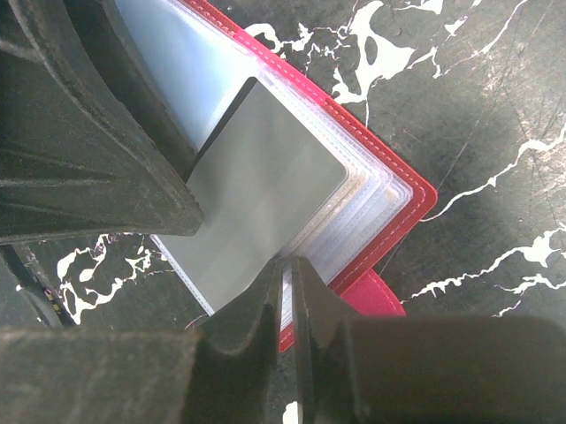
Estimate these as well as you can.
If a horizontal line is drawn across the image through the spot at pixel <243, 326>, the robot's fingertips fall above it.
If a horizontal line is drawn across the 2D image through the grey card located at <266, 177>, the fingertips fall below it.
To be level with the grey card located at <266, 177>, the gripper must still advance 0.02 metres.
